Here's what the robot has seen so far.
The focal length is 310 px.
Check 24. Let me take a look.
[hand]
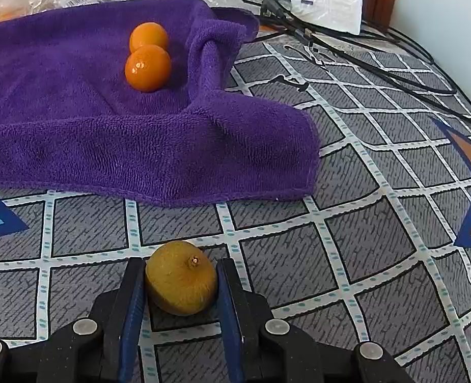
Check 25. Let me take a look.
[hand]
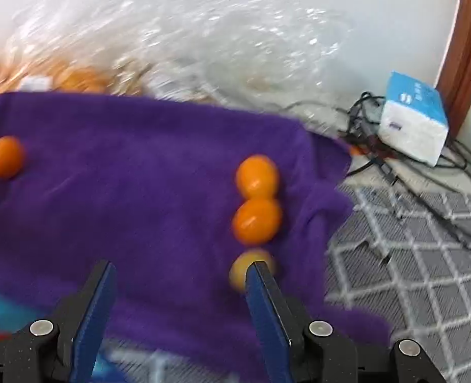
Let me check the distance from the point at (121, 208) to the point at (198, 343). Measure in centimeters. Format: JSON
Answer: {"value_cm": 12.4}
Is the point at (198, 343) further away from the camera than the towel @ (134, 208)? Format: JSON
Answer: {"value": false}
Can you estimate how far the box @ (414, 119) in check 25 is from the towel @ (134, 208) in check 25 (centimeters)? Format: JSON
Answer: {"value_cm": 32.1}
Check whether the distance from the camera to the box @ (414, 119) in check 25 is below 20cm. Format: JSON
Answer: {"value": false}
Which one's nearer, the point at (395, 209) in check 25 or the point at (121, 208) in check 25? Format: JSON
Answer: {"value": "point at (121, 208) in check 25"}
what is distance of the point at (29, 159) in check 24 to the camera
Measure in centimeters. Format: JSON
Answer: {"value_cm": 13.0}
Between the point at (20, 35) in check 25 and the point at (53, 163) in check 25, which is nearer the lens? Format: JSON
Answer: {"value": "point at (53, 163) in check 25"}
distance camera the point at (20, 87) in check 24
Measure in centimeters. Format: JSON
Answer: {"value_cm": 19.8}
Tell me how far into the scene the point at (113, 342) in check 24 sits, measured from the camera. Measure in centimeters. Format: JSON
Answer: {"value_cm": 6.6}
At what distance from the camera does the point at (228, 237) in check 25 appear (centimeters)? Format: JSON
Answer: {"value_cm": 22.4}
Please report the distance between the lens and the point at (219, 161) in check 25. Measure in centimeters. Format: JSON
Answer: {"value_cm": 28.1}
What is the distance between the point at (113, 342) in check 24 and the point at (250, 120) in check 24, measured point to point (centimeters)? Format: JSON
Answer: {"value_cm": 10.7}
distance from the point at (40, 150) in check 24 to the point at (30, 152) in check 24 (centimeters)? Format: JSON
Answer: {"value_cm": 0.6}
